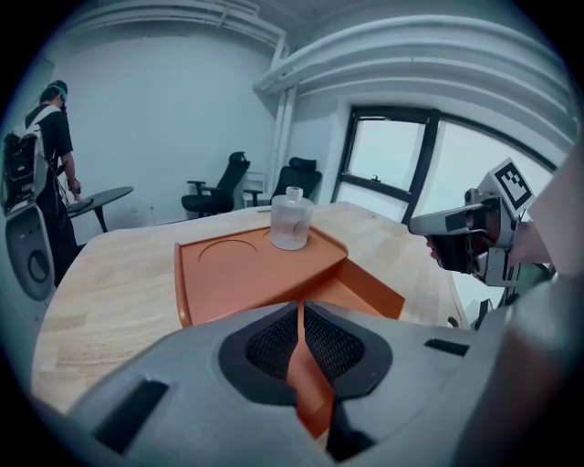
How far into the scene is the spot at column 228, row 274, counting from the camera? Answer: Maybe 15.4 cm.
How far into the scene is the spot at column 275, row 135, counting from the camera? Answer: Maybe 163.5 cm.
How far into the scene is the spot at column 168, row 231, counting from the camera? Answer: Maybe 32.2 cm.
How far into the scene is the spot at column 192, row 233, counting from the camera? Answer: Maybe 33.1 cm.
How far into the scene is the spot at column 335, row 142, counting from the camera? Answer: Maybe 133.6 cm.
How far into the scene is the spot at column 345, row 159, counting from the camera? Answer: Maybe 148.6 cm.
